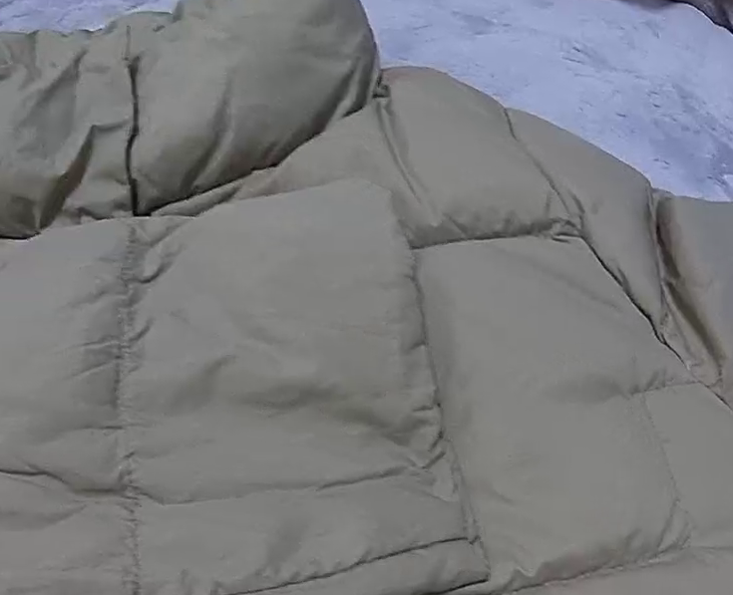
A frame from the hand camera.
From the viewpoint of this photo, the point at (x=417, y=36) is 35.7 cm away.
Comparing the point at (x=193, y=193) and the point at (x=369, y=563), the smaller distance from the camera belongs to the point at (x=369, y=563).
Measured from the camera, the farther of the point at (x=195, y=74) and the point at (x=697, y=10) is the point at (x=697, y=10).
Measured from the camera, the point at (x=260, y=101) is 22.9 cm away.
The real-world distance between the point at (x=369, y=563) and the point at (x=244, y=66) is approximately 18.6 cm.
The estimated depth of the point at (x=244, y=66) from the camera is 22.8 cm.
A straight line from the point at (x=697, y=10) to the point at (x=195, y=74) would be 52.7 cm long.
